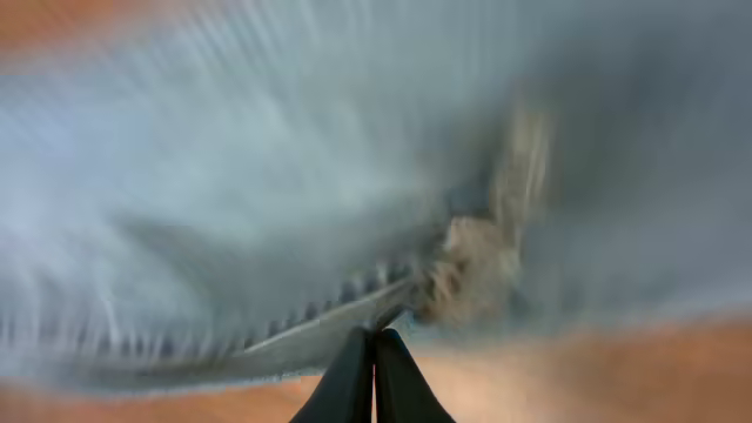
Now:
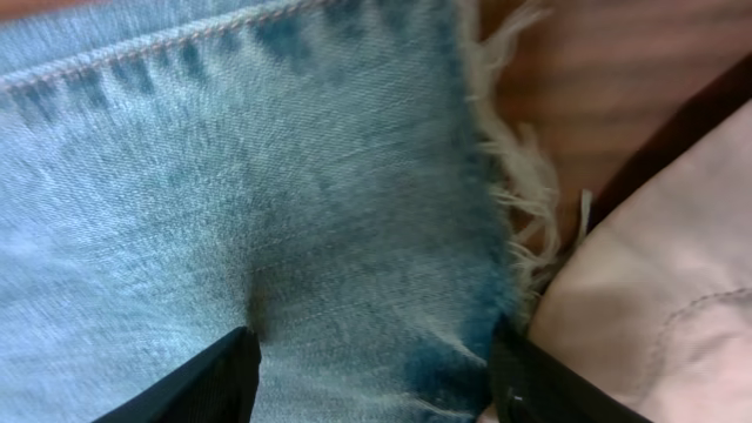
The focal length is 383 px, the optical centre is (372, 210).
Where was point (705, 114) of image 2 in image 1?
out of view
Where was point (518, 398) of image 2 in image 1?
on the gripper
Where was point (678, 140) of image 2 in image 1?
out of view
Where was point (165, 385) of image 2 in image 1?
on the gripper
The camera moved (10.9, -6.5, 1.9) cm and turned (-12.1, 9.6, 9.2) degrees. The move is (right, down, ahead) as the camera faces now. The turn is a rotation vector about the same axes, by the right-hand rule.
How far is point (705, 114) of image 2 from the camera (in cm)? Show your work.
In image 1: out of view, so can't triangulate
Depth by eye ≈ 7.4 cm
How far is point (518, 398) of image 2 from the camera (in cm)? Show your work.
In image 1: it moves with the camera, so can't triangulate
Depth by eye ≈ 7.8 cm
